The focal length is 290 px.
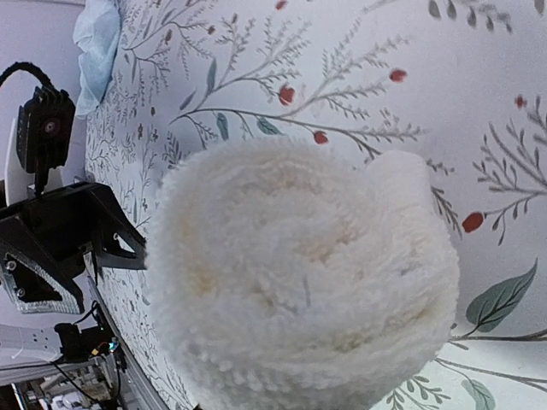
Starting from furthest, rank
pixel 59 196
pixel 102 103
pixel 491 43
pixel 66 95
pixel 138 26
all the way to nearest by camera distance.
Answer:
pixel 102 103 > pixel 138 26 > pixel 59 196 > pixel 66 95 > pixel 491 43

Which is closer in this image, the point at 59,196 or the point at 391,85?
the point at 391,85

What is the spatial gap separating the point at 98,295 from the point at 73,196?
0.538 meters

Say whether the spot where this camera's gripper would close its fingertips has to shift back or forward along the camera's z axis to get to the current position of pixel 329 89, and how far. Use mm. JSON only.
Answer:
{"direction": "forward", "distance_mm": 28}

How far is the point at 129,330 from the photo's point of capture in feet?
1.340

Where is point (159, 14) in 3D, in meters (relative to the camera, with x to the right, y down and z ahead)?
(-0.123, -0.200, 0.249)

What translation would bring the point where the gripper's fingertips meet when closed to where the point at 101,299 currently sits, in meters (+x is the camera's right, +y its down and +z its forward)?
(-0.409, 0.175, 0.484)

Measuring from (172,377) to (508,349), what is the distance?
344mm

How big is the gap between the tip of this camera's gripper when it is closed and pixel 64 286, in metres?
0.117

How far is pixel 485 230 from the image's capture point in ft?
0.267

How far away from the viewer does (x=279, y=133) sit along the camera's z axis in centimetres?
14.5

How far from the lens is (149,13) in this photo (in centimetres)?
27.2

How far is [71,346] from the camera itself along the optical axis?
1.502 feet

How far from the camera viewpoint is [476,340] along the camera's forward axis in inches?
3.26

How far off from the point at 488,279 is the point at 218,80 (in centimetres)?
18.3

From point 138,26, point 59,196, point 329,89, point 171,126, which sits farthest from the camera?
point 138,26

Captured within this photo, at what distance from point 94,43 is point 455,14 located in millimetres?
489

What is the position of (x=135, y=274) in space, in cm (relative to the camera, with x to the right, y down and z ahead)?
(-17.8, 9.2, 33.6)

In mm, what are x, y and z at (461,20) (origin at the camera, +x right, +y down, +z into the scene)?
(68, -67, 77)

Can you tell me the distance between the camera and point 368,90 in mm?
109

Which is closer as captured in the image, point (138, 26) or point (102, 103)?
point (138, 26)

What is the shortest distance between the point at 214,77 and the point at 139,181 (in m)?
0.164

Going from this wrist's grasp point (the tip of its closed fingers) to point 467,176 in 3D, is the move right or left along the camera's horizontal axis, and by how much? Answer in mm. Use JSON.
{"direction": "right", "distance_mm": 65}

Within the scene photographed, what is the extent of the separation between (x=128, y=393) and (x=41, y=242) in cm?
61.9

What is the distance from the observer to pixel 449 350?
90 mm

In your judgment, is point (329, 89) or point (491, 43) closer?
point (491, 43)

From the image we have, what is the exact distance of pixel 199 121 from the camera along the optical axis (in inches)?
7.75
